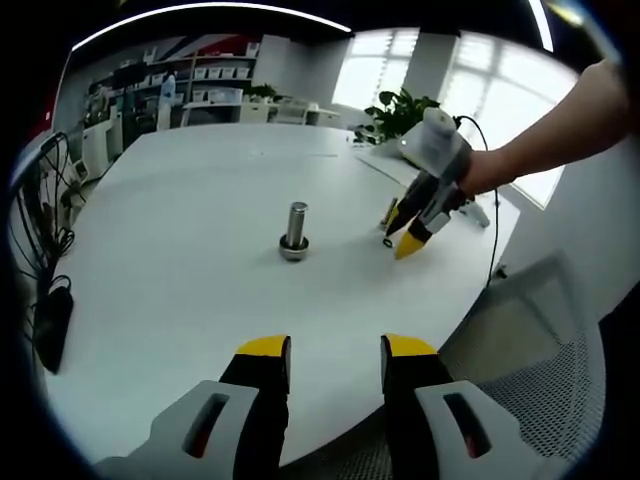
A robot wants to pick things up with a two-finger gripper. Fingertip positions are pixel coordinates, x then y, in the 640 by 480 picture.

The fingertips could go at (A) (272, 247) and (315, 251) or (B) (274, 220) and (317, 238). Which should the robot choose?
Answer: B

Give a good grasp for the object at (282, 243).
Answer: [[278, 228], [311, 231]]

